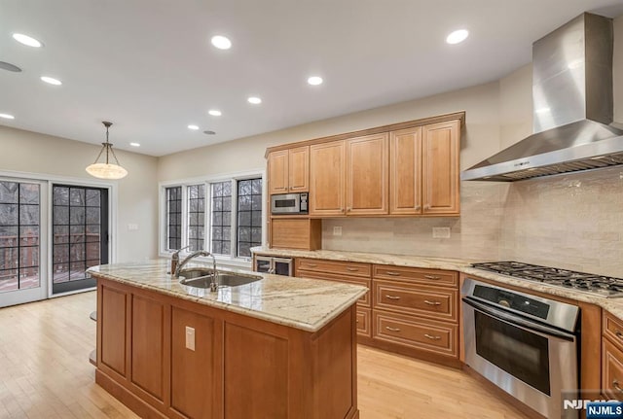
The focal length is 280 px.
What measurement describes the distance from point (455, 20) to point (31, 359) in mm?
4850

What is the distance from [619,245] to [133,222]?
23.2ft

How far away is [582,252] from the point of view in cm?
220

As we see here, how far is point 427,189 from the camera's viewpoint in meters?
2.98

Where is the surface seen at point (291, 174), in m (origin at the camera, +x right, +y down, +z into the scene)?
(-0.28, -0.49, 3.91)

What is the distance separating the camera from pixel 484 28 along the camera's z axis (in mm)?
2121

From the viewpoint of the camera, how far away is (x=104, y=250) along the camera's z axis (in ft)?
18.2

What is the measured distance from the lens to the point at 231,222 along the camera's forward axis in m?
5.18

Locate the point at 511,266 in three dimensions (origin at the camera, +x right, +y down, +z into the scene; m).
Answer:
(1.75, 0.50, 2.46)

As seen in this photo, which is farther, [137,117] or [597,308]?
[137,117]

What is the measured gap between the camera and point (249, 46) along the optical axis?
2.33 m

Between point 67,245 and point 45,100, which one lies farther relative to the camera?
point 67,245

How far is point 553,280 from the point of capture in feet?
6.40

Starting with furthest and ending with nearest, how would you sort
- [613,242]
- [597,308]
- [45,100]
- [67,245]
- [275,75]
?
[67,245], [45,100], [275,75], [613,242], [597,308]

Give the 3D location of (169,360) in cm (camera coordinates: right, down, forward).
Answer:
(-91, 97, 180)

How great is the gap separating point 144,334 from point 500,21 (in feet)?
11.1

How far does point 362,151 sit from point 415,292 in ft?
5.54

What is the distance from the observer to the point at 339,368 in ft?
5.24

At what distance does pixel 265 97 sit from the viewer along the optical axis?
3.34 m

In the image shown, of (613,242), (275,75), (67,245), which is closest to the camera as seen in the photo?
(613,242)

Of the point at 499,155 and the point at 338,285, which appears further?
the point at 499,155

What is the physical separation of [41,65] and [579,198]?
4785mm

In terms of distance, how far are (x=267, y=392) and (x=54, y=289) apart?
5561mm
